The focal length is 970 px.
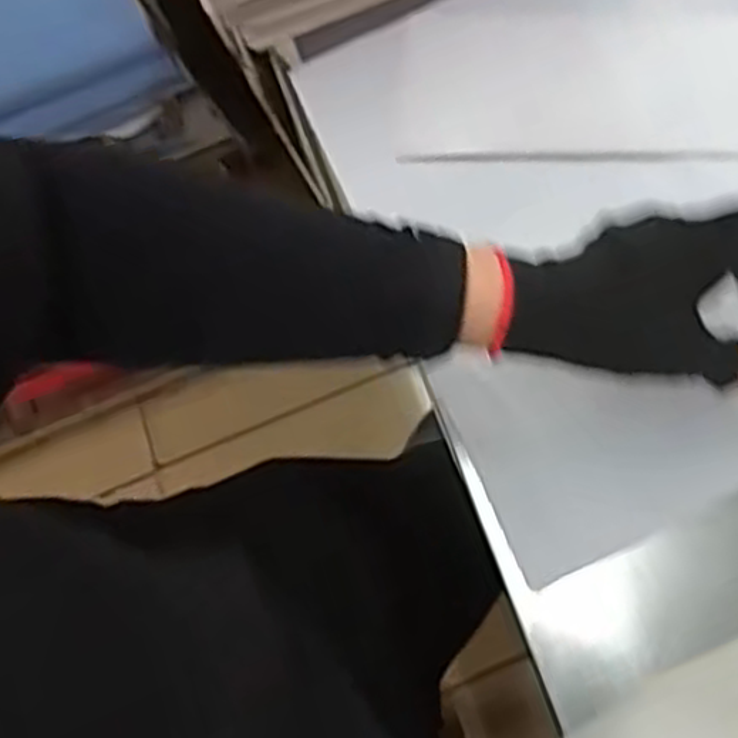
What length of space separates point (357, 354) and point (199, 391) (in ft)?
0.219

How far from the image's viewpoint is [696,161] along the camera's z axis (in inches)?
21.62

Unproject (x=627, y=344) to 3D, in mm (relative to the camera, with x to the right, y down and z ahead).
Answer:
(116, -11, 427)

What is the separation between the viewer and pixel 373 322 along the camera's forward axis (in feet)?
1.399

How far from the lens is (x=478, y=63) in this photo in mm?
597

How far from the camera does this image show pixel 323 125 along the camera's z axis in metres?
0.601

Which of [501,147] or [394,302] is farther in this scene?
[501,147]

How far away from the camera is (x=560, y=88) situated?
1.891 feet

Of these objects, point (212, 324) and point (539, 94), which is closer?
point (212, 324)

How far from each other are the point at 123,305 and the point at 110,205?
0.040m

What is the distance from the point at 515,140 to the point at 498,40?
76mm

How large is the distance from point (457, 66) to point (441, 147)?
62mm

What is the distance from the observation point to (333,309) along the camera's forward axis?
0.423 metres

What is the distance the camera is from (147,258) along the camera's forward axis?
0.402 m

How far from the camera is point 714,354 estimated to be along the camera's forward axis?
0.426 metres

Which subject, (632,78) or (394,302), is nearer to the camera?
(394,302)

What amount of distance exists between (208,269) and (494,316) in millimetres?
121

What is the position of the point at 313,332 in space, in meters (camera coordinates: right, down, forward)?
(-0.023, -0.017, 0.425)

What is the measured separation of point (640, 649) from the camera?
0.498 metres

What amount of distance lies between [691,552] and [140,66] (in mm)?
596

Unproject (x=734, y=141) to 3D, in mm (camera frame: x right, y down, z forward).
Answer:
(216, -134, 542)
